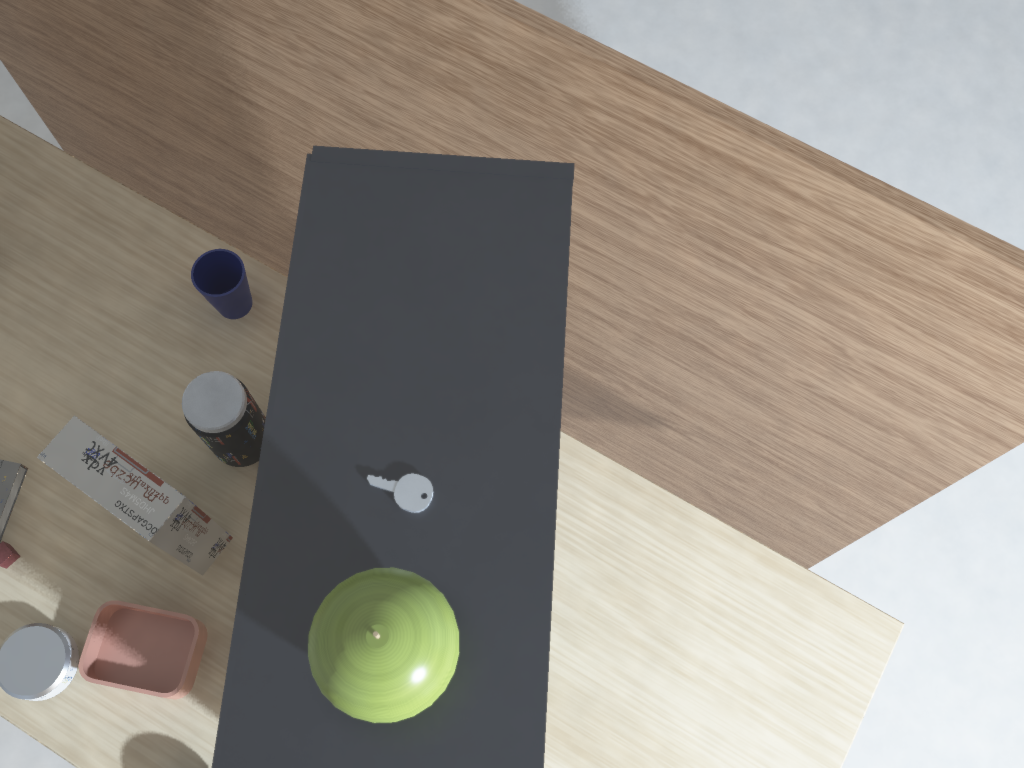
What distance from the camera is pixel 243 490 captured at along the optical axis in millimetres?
1269

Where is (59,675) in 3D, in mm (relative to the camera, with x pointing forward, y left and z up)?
(1154, 514, -331)

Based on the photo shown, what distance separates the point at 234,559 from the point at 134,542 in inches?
4.93

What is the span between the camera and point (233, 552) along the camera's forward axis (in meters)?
1.24

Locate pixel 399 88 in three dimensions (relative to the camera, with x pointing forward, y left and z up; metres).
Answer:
(1.280, 0.142, 0.372)

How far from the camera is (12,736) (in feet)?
6.43

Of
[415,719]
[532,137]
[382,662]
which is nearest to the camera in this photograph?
[382,662]

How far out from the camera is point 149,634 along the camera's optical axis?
3.948 ft

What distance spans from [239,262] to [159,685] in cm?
51.9

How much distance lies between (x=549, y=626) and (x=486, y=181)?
30.2 centimetres

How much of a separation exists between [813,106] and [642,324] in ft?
4.29

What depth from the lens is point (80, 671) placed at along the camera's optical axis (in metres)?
1.15

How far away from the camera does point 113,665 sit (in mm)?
1190

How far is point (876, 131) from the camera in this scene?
8.144 feet

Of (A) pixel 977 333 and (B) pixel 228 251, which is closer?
(A) pixel 977 333

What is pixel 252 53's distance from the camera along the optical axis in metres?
1.41

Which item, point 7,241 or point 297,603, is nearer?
point 297,603

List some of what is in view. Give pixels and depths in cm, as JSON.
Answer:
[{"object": "tray", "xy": [143, 649], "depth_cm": 119.7}, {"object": "jar", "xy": [225, 417], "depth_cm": 114.3}]
